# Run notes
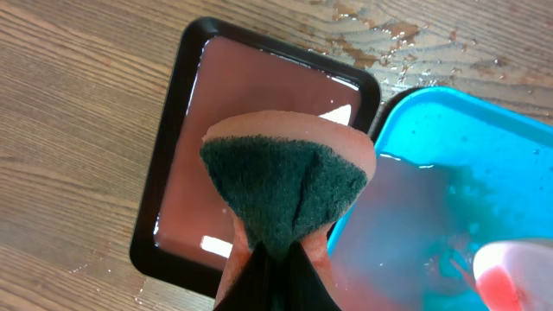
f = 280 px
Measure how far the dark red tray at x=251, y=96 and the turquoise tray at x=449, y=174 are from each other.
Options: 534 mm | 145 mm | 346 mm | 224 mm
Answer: 224 mm
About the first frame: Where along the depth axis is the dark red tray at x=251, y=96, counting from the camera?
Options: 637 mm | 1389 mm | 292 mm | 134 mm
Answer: 292 mm
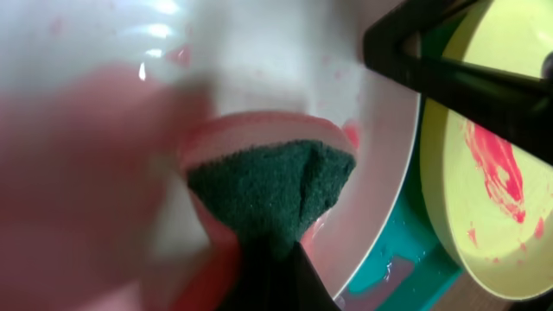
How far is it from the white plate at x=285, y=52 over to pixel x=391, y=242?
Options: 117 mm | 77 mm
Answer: 117 mm
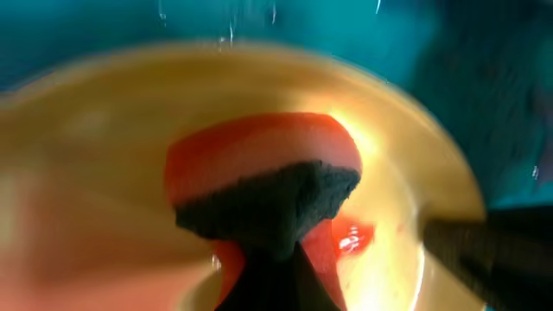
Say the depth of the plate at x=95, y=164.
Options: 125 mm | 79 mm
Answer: 79 mm
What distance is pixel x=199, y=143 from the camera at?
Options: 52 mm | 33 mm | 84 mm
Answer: 84 mm
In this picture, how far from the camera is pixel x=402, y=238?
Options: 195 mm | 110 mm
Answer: 110 mm
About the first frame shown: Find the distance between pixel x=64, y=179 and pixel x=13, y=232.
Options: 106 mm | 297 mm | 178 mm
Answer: 106 mm
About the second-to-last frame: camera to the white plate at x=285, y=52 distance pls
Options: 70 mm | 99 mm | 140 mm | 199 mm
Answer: 99 mm
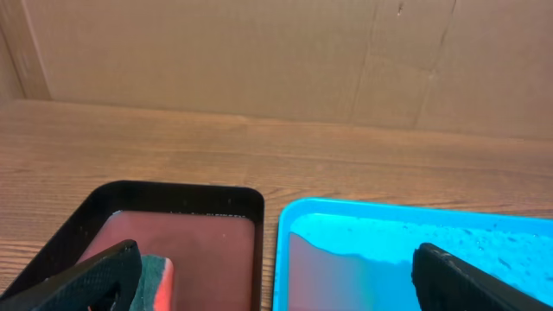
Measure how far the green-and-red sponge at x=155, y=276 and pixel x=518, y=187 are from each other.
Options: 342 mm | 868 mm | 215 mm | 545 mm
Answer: 545 mm
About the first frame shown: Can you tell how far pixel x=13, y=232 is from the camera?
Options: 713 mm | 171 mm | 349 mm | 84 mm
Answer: 349 mm
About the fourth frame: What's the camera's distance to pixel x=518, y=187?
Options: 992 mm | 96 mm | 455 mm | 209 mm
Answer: 455 mm
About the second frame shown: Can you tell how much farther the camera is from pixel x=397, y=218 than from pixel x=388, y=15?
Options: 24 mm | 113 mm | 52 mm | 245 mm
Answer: 52 mm
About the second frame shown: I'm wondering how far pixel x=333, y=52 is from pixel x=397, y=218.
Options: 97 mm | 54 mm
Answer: 97 mm
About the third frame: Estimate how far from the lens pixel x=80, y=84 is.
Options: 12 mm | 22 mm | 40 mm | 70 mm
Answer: 70 mm
